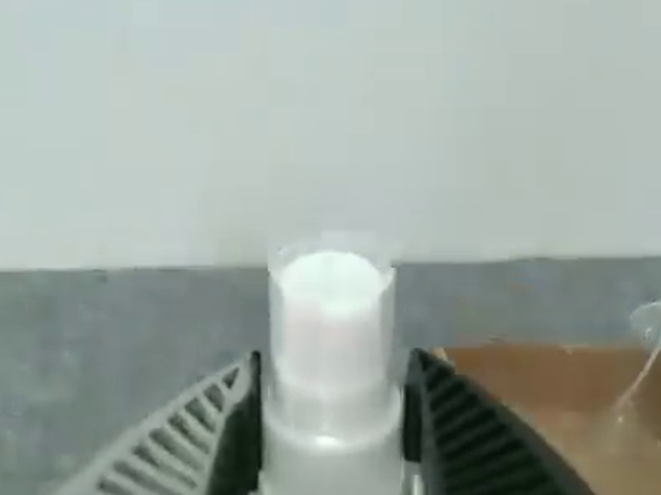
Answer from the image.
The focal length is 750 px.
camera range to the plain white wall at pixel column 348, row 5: 46.6cm.
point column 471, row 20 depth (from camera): 48.7cm.
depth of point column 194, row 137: 49.9cm.
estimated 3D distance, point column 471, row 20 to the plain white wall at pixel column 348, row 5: 8.3cm.
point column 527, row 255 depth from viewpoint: 61.0cm.
